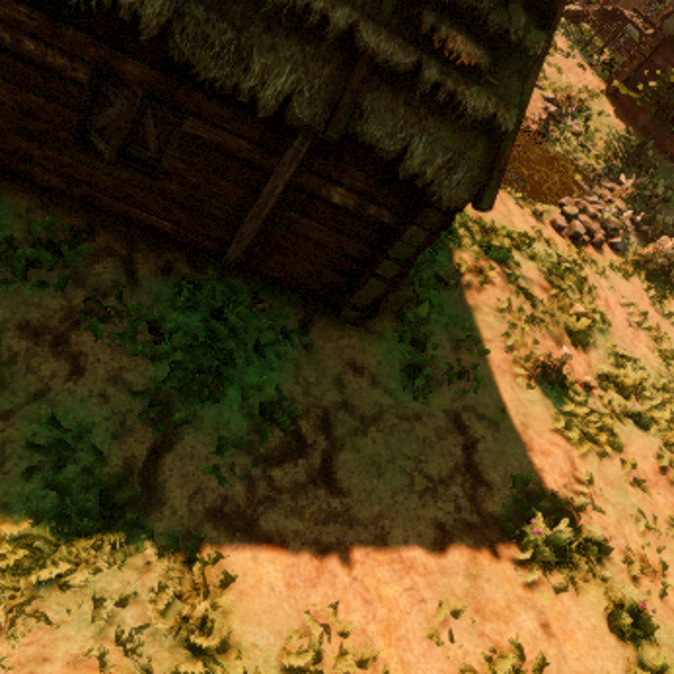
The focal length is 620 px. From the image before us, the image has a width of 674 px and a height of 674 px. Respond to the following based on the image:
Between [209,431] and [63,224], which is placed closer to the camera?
[209,431]

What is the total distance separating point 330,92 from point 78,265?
12.8 feet

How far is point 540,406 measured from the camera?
10.4 meters

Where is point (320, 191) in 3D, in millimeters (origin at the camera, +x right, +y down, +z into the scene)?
(-201, -1999, 8297)

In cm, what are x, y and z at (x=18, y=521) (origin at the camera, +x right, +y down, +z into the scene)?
(-289, 162, 649)

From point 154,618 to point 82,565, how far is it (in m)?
0.86

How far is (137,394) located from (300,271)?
9.94 ft

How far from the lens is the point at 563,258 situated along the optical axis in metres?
14.2

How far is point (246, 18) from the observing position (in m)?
6.40

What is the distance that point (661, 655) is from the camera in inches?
293

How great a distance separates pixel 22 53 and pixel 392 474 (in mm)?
6776

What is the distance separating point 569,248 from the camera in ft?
49.8

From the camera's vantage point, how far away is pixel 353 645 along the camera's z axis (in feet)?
21.2

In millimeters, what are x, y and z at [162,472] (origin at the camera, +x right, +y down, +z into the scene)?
(-1838, 1389, 7348)

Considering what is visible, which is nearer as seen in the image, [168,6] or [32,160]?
[168,6]

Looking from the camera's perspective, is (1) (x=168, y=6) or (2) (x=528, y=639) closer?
(1) (x=168, y=6)

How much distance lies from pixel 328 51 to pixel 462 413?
5.67 metres

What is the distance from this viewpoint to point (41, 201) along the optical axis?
8.57m

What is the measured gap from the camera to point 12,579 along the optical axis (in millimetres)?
6228

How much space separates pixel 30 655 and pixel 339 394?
14.6ft

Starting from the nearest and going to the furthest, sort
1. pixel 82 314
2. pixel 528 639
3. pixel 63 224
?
pixel 528 639 → pixel 82 314 → pixel 63 224

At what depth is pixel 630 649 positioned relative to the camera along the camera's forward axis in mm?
7355

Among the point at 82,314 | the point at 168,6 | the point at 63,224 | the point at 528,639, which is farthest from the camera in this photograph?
the point at 63,224
